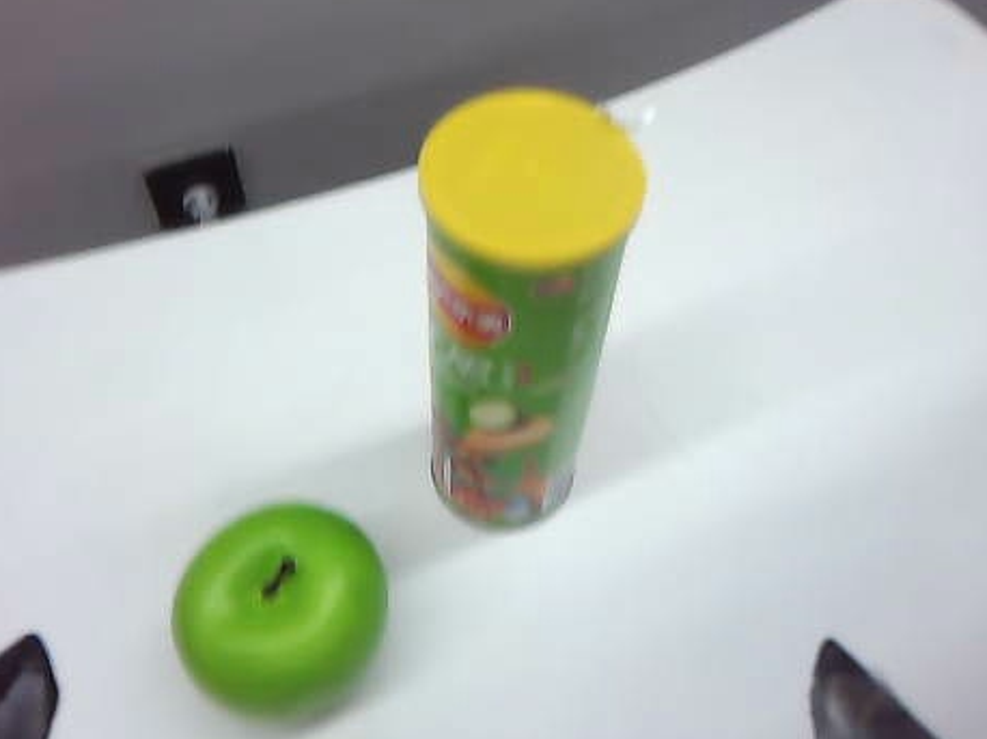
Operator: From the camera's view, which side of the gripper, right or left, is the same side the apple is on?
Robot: left
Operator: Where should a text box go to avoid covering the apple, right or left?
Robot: right
